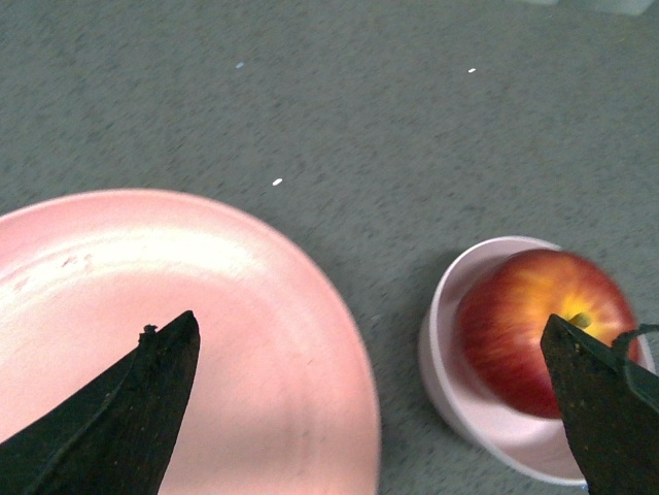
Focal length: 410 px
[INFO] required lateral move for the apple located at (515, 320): Right
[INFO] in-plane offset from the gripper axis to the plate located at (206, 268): Left 8 cm / down 5 cm
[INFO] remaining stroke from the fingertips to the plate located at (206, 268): 11 cm
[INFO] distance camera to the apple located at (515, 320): 18 cm
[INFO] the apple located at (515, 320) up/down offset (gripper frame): Down 5 cm
